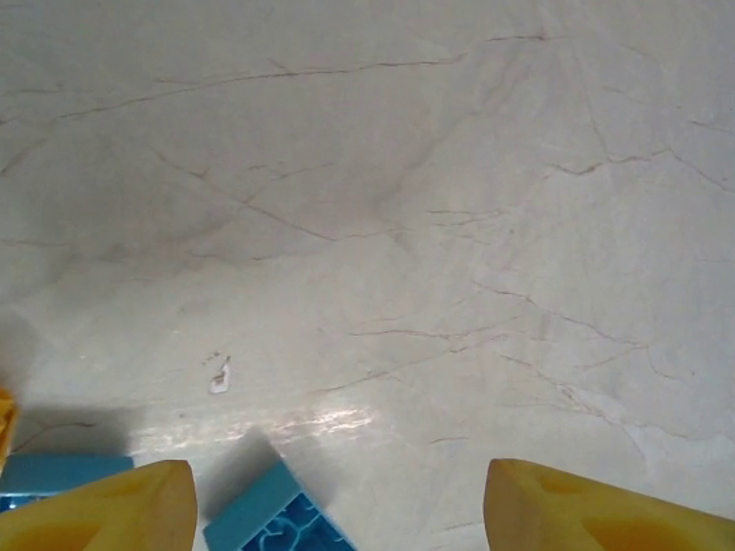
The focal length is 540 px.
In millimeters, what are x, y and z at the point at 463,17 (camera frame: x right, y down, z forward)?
(31, -85, 181)

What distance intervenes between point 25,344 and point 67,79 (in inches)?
2.71

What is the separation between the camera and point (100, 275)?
0.141 m

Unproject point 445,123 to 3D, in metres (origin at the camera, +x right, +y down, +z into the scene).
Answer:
(0.026, -0.051, 0.184)

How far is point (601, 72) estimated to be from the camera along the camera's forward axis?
0.212m

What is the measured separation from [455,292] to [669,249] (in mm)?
115

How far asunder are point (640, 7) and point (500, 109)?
0.257 ft

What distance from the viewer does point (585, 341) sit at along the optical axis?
23.1cm

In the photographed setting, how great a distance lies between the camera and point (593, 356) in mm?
235

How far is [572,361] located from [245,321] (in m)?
0.141

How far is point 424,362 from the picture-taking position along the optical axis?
19.4 centimetres

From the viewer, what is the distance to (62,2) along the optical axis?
0.421ft

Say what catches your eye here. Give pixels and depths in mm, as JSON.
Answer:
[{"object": "overturned blue brick", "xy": [277, 539], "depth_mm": 164}]

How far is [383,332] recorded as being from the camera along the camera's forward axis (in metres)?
0.185

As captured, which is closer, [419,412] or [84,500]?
[84,500]

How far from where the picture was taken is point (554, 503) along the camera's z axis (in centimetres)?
7.3

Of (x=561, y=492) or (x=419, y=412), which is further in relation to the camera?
(x=419, y=412)

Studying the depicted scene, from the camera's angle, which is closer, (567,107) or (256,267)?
(256,267)
